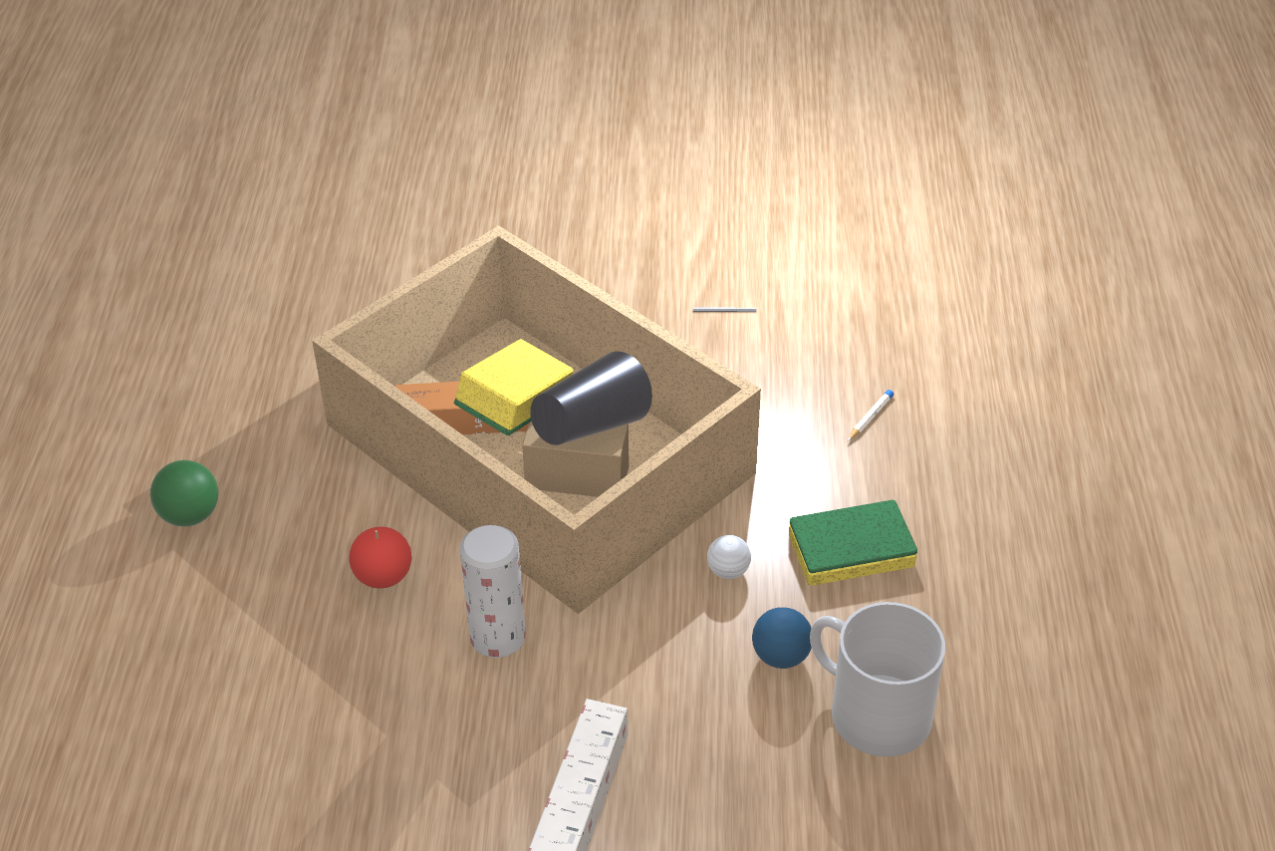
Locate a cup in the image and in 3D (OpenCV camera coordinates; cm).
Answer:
(593, 400), at (-4.3, -2.5, 176.8)

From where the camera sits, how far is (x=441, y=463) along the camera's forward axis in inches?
69.97

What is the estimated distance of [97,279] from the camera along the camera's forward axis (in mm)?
2103

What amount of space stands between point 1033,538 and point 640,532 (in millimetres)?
395

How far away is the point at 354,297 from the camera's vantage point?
2.08 m

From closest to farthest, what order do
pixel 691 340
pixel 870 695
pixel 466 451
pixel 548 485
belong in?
pixel 870 695 < pixel 466 451 < pixel 548 485 < pixel 691 340

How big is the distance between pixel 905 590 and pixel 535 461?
1.279 feet

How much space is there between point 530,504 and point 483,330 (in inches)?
15.39

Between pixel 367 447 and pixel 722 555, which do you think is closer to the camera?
pixel 722 555

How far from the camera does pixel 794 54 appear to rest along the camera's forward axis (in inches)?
95.70

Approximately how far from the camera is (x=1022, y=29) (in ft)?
8.11

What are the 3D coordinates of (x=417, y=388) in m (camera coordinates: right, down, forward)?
(-0.232, -0.039, 1.904)

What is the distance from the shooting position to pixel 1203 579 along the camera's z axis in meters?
1.76

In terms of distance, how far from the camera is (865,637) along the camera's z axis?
5.354ft

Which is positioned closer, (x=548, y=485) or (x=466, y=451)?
(x=466, y=451)

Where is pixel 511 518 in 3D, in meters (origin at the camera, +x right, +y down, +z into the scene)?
(-0.121, 0.089, 1.731)

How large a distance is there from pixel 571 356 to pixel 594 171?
1.162 feet

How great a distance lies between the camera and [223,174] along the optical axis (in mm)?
2247
